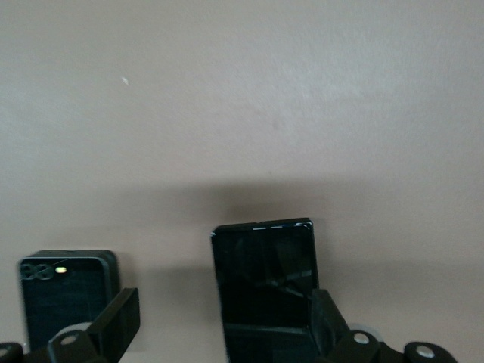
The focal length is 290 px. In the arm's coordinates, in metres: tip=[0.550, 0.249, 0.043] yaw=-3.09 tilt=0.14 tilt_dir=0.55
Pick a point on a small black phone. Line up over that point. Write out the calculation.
Small black phone: pixel (66, 296)
Spot straight below the gripper: (236, 265)
Offset right in the image ≈ -0.127 m
Offset up in the image ≈ -0.027 m
Image right, in the arm's axes = (cos(yaw), sin(yaw)) = (cos(-3.09), sin(-3.09)) = (-0.999, -0.052)
Image up, in the arm's axes = (-sin(yaw), cos(yaw)) = (0.052, -0.999)
Move = offset right · image right + offset up · image up = -0.127 · (-0.999, -0.052) + (-0.027) · (0.052, -0.999) = (0.125, 0.034) m
Goal = tip + move = (0.550, 0.249) + (0.125, 0.034) = (0.675, 0.283) m
Distance to move = √(0.125² + 0.034²) = 0.130 m
Lined up already (within 0.02 m)? 0.130 ≥ 0.02, so no
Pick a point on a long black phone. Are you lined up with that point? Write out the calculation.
Long black phone: pixel (265, 283)
Spot straight below the gripper: (236, 265)
Offset right in the image ≈ 0.020 m
Offset up in the image ≈ -0.013 m
Image right, in the arm's axes = (cos(yaw), sin(yaw)) = (cos(-3.09), sin(-3.09)) = (-0.999, -0.052)
Image up, in the arm's axes = (-sin(yaw), cos(yaw)) = (0.052, -0.999)
Move = offset right · image right + offset up · image up = 0.020 · (-0.999, -0.052) + (-0.013) · (0.052, -0.999) = (-0.021, 0.012) m
Goal = tip + move = (0.550, 0.249) + (-0.021, 0.012) = (0.529, 0.261) m
Distance to move = √((-0.021)² + 0.012²) = 0.024 m
Lined up (within 0.02 m)? 0.024 ≥ 0.02, so no
